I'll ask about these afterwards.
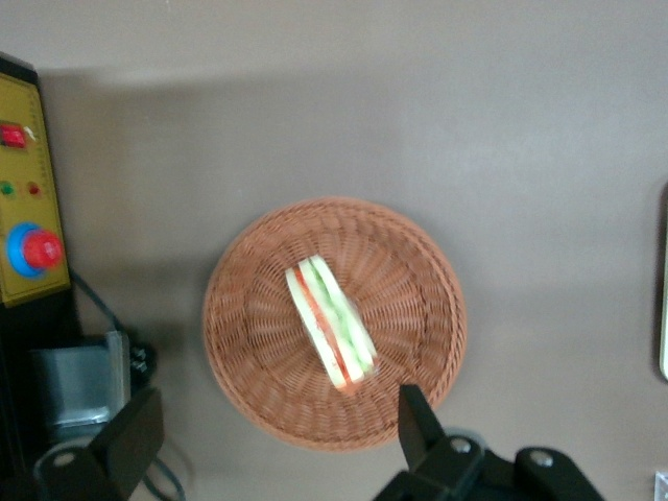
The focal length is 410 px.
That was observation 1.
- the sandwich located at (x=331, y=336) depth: 40 centimeters
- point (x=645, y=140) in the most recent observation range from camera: 46 centimeters
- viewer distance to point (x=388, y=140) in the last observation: 47 centimeters
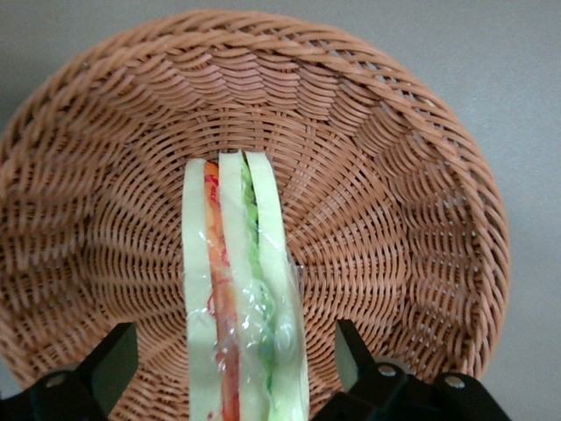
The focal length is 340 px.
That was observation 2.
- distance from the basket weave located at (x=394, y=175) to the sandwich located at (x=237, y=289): 11 centimeters
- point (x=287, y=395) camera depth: 14 centimeters
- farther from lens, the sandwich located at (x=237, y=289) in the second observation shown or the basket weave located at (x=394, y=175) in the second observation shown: The basket weave
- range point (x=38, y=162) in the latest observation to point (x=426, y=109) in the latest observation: 20 centimeters
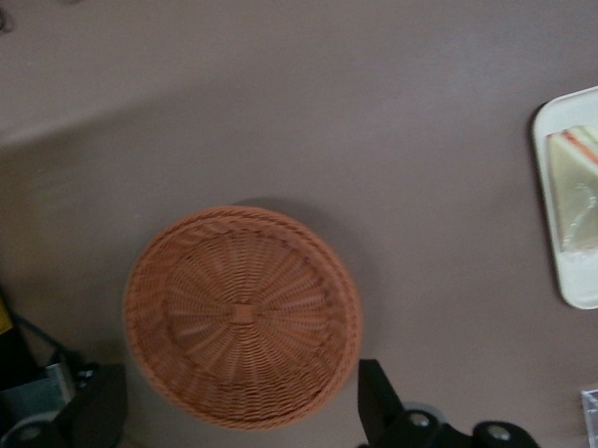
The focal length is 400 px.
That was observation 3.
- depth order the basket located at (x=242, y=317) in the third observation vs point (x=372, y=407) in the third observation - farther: The basket located at (x=242, y=317) in the third observation
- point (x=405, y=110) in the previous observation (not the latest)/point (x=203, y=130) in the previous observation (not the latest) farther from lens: Point (x=203, y=130) in the previous observation (not the latest)
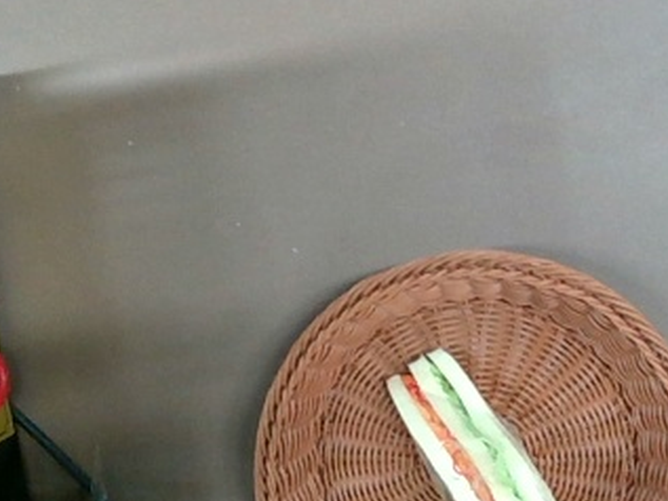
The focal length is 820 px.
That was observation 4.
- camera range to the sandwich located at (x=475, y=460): 49 centimeters
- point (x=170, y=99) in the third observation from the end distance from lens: 19 centimeters
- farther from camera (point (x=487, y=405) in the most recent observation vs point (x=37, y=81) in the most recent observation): Point (x=37, y=81) in the most recent observation
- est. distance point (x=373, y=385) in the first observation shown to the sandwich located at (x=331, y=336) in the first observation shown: 14 centimeters
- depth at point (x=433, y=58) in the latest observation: 56 centimeters
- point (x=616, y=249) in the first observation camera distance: 48 centimeters
